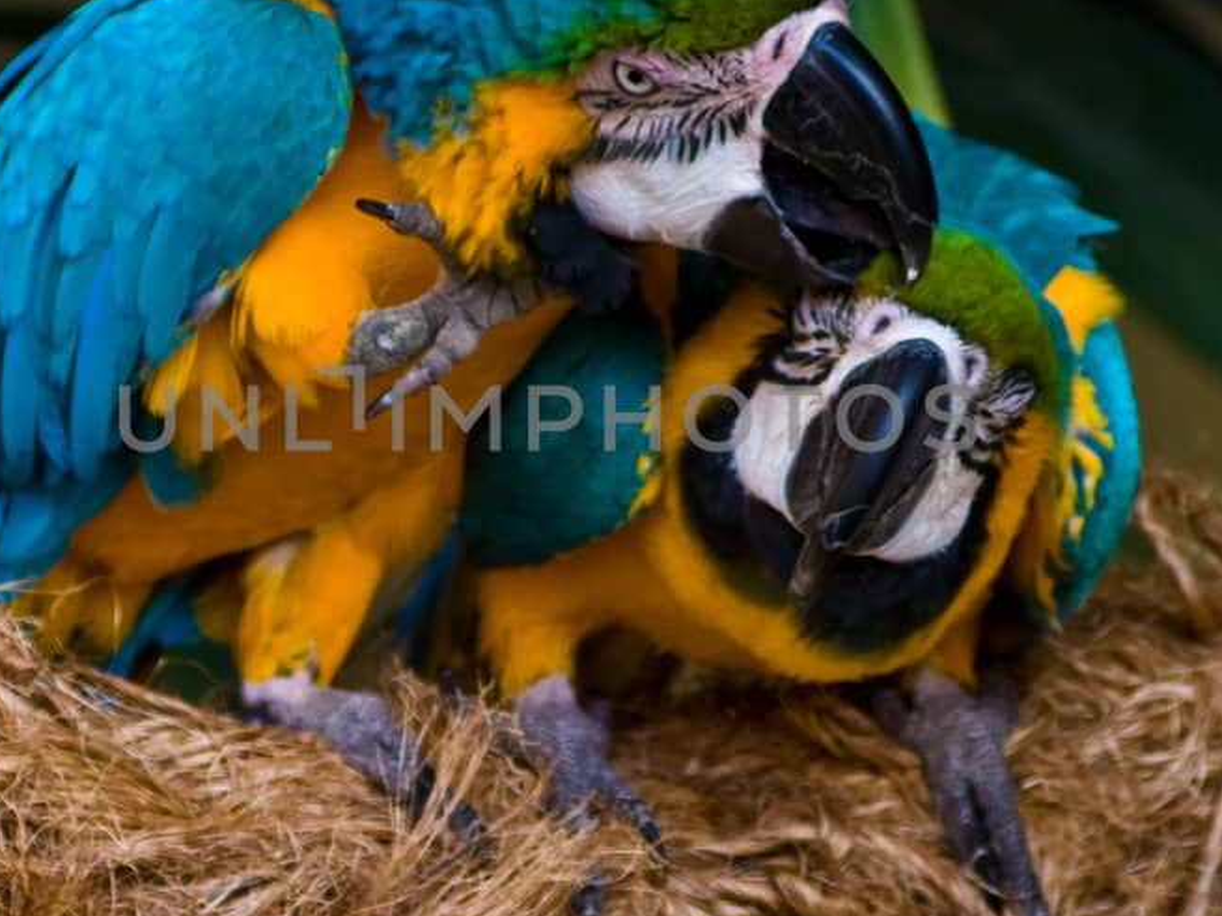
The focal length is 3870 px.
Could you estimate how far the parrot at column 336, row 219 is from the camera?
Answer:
1.041 meters
